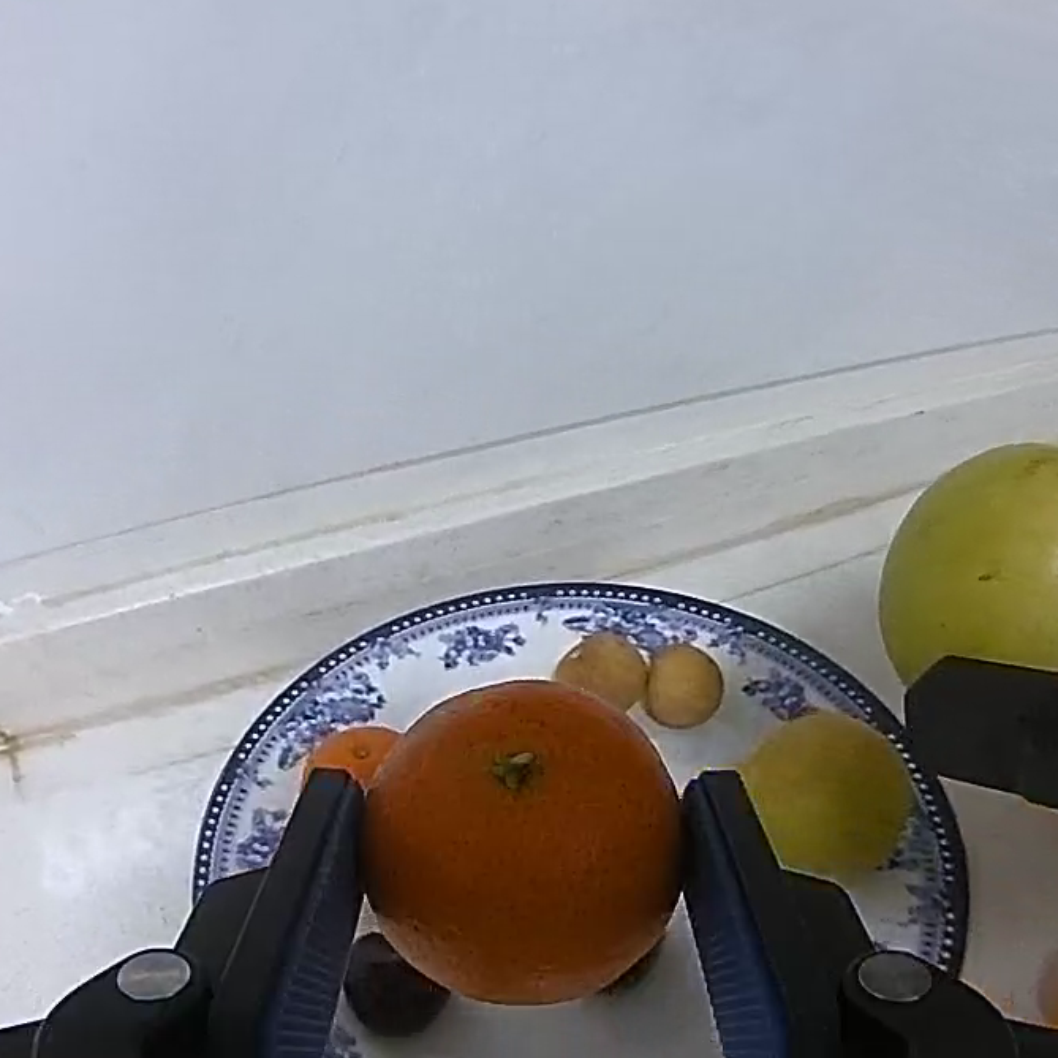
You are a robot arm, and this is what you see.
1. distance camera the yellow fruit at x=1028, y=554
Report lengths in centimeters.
13.0 centimeters
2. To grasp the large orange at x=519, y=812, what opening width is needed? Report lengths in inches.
1.4 inches
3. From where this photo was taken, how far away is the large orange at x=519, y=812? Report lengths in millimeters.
102 millimeters
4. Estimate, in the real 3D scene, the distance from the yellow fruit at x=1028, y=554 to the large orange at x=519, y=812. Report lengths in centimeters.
8.5 centimeters
